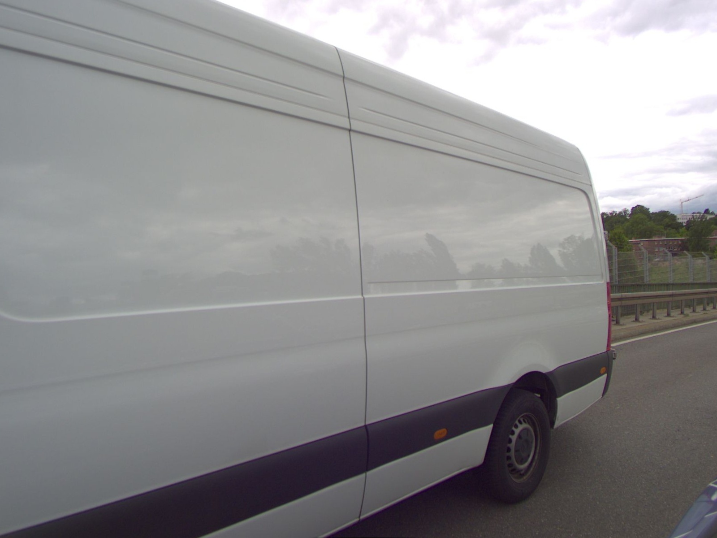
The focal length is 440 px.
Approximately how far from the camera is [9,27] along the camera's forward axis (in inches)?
51.9

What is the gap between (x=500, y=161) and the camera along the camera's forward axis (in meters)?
2.92

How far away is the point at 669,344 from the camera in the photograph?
29.7 ft

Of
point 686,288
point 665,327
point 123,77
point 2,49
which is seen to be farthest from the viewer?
point 686,288

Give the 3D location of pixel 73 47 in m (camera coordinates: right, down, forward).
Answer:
(-0.92, -0.69, 1.44)

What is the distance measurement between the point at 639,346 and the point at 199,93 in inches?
379

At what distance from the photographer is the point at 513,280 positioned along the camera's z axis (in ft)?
9.40

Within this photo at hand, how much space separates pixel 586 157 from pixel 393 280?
2.67 m

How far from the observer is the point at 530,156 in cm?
324

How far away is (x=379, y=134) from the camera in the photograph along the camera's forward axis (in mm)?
2277

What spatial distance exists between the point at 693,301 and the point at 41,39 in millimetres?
21296

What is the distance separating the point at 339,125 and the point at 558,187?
2.18 meters

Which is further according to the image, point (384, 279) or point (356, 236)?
point (384, 279)

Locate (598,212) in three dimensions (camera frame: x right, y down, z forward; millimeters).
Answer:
(2073, -469, 3805)

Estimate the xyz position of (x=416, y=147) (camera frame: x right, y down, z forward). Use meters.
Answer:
(0.32, -0.65, 2.46)

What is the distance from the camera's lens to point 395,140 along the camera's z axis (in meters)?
2.33

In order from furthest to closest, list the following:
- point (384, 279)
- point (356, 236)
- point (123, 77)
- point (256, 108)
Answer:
point (384, 279)
point (356, 236)
point (256, 108)
point (123, 77)

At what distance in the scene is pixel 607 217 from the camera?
12.8 feet

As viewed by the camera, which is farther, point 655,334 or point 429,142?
point 655,334

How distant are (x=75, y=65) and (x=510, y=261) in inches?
96.9

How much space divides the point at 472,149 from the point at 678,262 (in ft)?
60.5

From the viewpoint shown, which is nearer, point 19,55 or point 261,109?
point 19,55

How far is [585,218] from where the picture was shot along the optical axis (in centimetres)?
364
